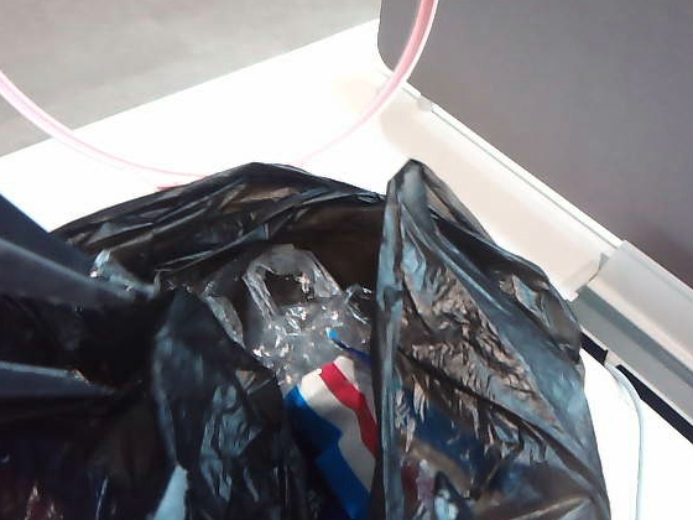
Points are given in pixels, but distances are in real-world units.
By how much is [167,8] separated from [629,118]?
216.8 cm

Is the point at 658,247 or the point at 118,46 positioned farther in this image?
the point at 118,46

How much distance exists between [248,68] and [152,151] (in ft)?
0.68

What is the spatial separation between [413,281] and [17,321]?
152mm

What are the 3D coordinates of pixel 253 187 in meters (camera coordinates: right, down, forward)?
(-0.045, -0.035, 0.271)

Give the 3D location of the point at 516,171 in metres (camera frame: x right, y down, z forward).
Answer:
(0.208, -0.108, 0.682)

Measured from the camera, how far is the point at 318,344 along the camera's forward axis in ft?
0.83

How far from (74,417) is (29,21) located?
94.80 inches

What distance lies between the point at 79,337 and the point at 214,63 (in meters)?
2.02

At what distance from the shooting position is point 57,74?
1939 mm

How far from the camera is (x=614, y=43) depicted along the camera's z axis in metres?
0.51

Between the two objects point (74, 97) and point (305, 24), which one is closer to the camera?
point (74, 97)

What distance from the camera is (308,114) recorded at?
74.6cm

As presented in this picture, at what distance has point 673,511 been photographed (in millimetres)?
462

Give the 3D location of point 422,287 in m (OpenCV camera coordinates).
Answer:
(0.021, 0.008, 0.154)

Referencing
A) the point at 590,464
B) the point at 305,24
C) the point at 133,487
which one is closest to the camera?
the point at 590,464

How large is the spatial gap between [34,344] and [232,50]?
2094mm

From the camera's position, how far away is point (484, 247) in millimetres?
187

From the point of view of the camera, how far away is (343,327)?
260mm

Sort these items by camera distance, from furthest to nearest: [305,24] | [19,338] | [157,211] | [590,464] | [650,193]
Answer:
[305,24] > [650,193] > [157,211] > [19,338] > [590,464]

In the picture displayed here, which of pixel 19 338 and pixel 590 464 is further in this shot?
pixel 19 338

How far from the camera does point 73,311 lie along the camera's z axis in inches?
8.40

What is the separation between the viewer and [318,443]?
0.598 feet
